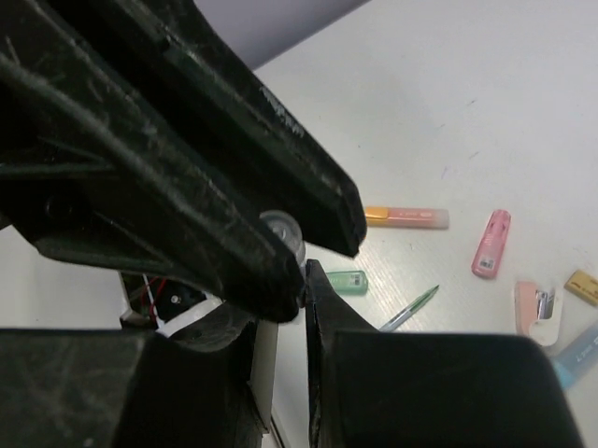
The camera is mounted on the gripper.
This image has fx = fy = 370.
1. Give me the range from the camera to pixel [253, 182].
64mm
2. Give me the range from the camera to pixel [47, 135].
68mm
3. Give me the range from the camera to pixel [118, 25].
63mm
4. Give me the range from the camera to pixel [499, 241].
416mm
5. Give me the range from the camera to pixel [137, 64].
66mm
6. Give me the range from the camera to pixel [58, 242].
87mm
